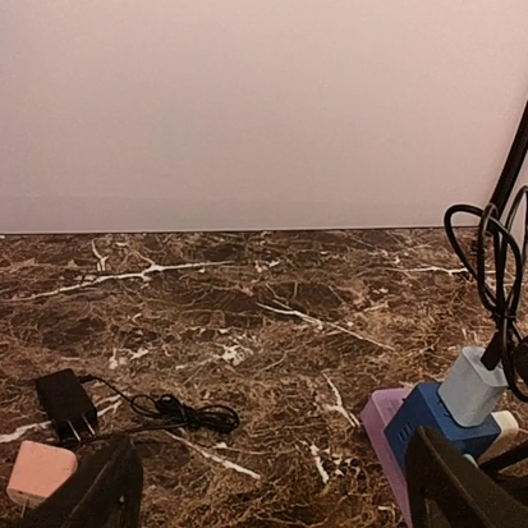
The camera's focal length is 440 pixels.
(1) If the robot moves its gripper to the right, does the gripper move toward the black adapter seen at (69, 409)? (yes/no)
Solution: no
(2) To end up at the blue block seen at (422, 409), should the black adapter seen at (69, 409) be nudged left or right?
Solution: right
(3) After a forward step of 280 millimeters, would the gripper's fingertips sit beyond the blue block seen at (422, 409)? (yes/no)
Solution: yes
